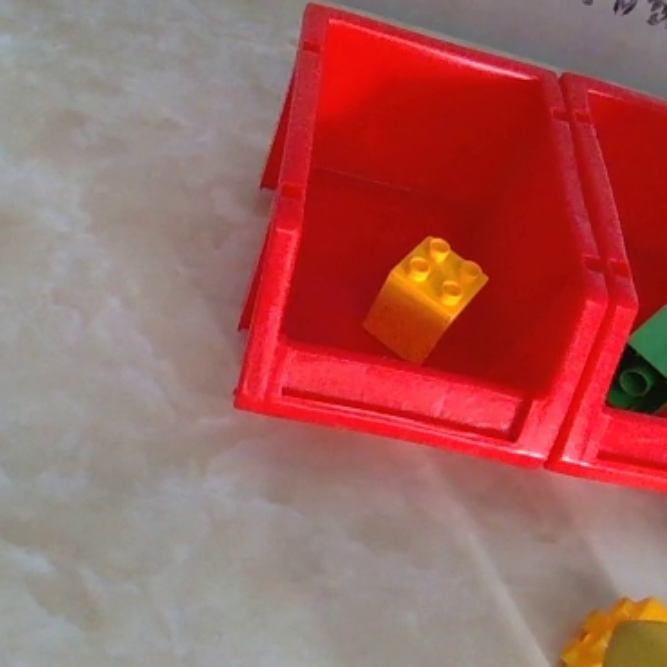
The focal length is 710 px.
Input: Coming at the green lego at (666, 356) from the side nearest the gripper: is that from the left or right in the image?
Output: left
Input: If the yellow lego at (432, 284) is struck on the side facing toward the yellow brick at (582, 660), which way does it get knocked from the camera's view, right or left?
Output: left
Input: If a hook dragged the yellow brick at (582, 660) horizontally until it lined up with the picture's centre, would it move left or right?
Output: left
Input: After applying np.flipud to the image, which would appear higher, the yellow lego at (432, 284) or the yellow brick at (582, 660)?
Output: the yellow brick
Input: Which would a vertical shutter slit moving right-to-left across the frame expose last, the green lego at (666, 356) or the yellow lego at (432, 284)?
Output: the yellow lego
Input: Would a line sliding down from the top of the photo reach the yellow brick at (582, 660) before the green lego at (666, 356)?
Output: no
